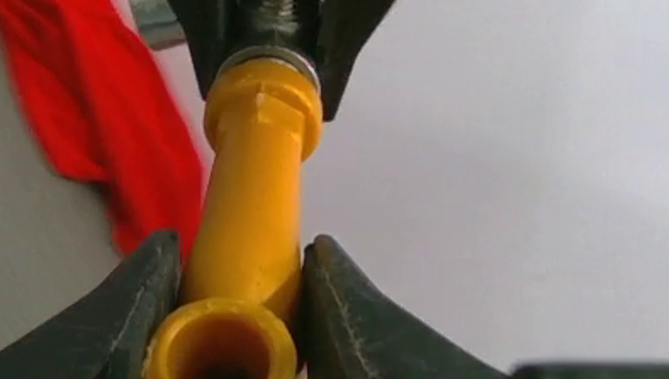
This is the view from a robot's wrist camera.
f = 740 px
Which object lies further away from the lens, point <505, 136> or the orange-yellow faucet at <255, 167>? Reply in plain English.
Point <505, 136>, I'd say.
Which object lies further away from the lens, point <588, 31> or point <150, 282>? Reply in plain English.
Point <588, 31>, I'd say.
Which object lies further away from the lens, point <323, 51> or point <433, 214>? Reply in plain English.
Point <433, 214>, I'd say.
